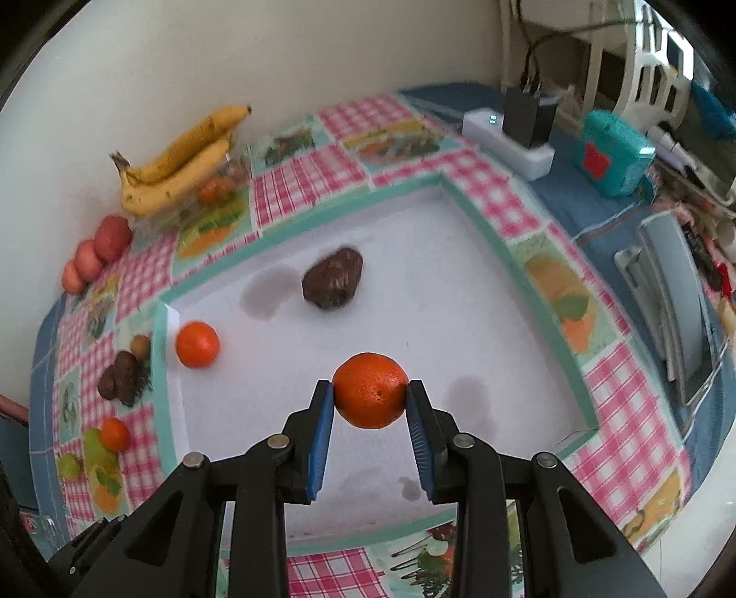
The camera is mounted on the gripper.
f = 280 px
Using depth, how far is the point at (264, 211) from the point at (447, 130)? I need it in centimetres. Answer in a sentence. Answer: The distance from the point at (264, 211) to the point at (447, 130) is 25.2cm.
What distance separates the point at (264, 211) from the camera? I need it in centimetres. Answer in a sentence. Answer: The distance between the lens and the point at (264, 211) is 27.4cm.
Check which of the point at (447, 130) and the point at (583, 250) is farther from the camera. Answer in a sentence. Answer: For the point at (447, 130) versus the point at (583, 250), the deeper object is the point at (447, 130).
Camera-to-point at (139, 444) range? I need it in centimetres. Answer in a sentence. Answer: The depth of the point at (139, 444) is 19.6cm.
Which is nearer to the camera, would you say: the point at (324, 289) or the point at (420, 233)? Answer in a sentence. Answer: Of the point at (324, 289) and the point at (420, 233), the shallower in depth is the point at (324, 289).
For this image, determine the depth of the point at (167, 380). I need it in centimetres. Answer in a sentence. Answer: In camera coordinates, the point at (167, 380) has a depth of 20.0cm.
